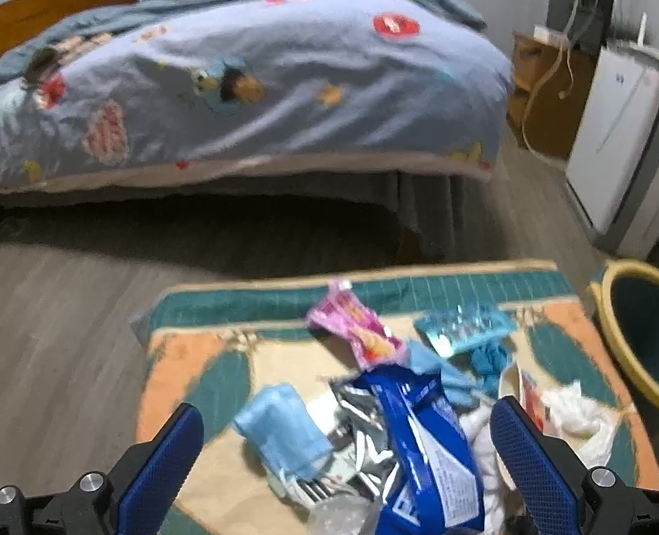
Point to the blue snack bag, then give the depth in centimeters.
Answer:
(424, 467), 18.7 centimeters

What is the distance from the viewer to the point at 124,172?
2.285ft

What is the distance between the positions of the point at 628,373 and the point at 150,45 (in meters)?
0.99

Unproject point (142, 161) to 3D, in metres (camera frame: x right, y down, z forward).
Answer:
(-0.402, -0.236, 0.672)

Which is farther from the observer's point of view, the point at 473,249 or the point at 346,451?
the point at 473,249

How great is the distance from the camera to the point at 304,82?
21.27 inches

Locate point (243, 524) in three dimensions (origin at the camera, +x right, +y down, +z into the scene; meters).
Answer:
(-0.070, 0.196, 0.219)

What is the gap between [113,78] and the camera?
2.017 feet

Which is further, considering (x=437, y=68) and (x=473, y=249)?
(x=473, y=249)

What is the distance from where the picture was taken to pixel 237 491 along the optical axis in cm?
24.0

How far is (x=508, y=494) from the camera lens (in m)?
0.21

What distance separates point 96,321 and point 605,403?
898 mm

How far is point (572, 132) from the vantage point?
1161mm

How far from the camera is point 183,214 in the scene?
930mm

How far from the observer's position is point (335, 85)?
1.721 feet

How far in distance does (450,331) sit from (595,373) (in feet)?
0.60

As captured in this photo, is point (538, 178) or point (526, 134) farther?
point (526, 134)

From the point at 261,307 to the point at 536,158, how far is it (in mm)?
1386
